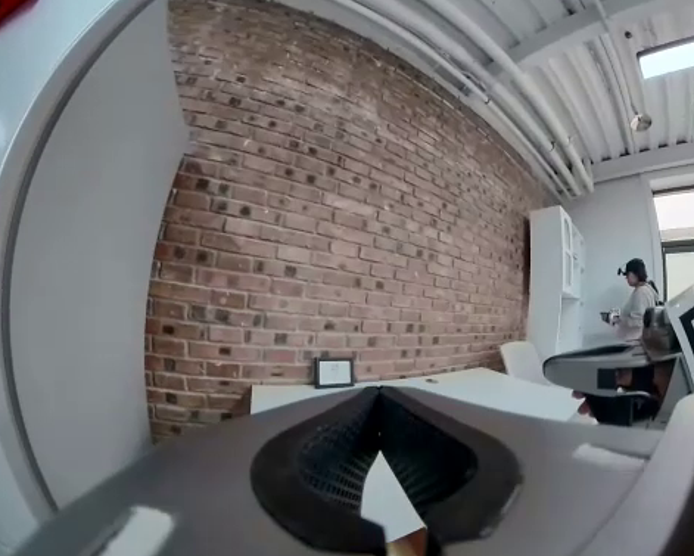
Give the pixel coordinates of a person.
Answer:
(635, 297)

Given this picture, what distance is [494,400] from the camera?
27.63 inches

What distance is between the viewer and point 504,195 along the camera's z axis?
4.591 feet

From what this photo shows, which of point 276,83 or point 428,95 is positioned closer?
point 276,83

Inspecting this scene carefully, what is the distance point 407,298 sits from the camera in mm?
982

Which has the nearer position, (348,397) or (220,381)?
(348,397)

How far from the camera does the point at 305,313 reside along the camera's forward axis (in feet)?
2.636

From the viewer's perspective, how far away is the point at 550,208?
1.292 meters

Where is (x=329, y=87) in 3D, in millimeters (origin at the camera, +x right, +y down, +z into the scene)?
(-109, -871, 851)

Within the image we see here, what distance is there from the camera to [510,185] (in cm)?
145.9

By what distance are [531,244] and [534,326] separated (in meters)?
0.668

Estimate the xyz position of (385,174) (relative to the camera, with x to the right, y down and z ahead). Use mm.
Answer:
(166, -475, 955)

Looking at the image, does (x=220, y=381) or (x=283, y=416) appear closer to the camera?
(x=283, y=416)

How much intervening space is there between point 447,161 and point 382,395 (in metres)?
1.394

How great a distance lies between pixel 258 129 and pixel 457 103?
1400mm

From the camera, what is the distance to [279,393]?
27.36 inches

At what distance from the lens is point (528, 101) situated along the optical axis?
3.466 ft

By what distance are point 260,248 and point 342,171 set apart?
450 mm
